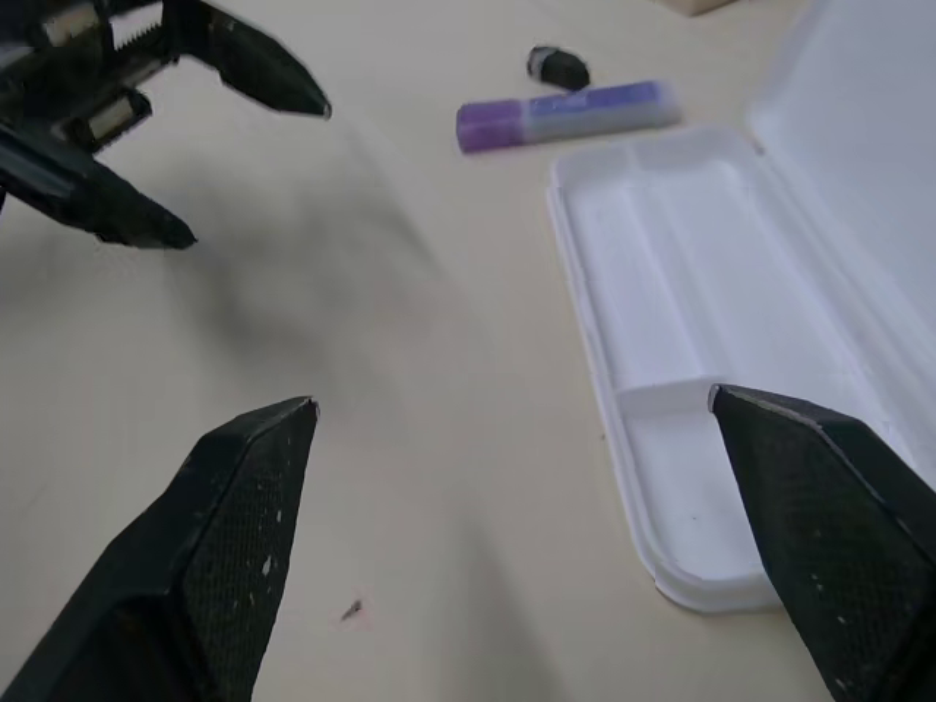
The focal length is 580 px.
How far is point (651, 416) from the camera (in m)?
0.20
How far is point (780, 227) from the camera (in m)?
0.24
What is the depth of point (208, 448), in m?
0.07
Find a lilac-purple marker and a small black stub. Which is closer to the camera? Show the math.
Lilac-purple marker: pixel (603, 110), depth ~ 30.2 cm
Small black stub: pixel (553, 66), depth ~ 34.1 cm
Compare the depths: 30.2 < 34.1
Answer: lilac-purple marker
